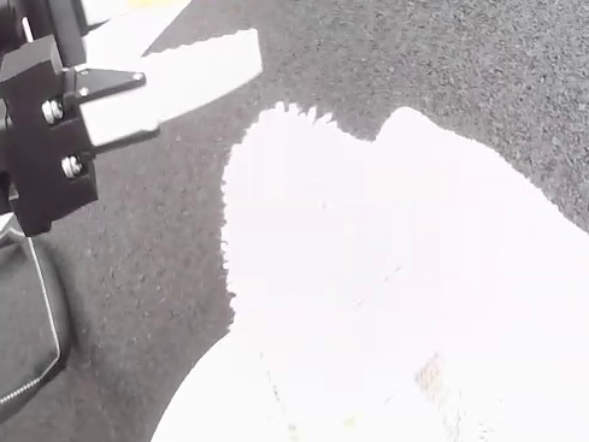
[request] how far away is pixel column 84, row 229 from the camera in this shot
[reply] 40.0 cm
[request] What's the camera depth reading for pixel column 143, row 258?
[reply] 34.9 cm
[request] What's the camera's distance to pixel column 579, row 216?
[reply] 20.9 cm
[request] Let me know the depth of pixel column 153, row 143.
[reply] 39.1 cm
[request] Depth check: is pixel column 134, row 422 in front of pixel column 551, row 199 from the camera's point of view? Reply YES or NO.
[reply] NO
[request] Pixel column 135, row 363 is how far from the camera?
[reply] 31.7 cm
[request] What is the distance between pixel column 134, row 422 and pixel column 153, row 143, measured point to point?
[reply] 17.0 cm
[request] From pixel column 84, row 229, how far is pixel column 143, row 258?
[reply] 7.4 cm
